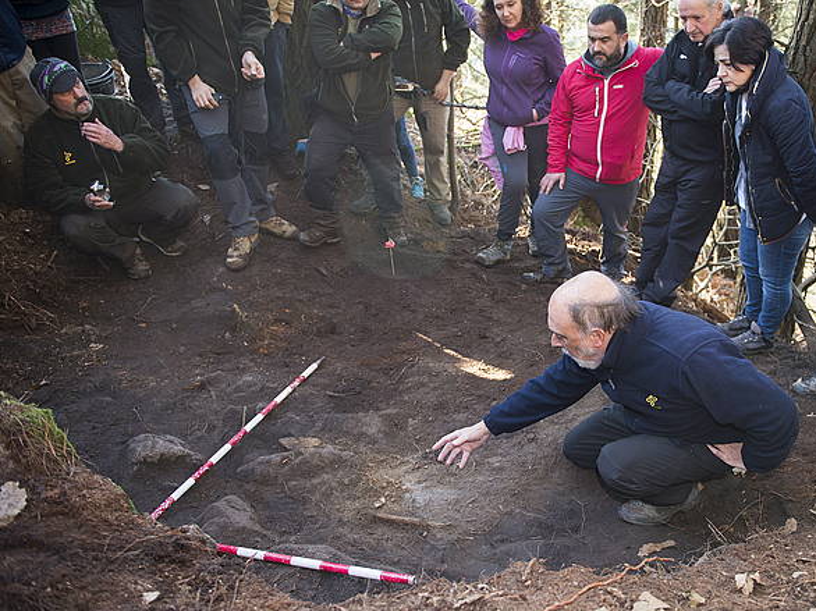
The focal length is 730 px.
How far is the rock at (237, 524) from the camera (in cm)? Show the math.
Endpoints: (198, 523), (259, 523)
Physical size: about 29.0 cm
Size in pixels = 259 - 198 = 61 px
Distance from the camera = focal length * physical size / size in pixels = 730 * 29.0 / 61 = 347.0 cm
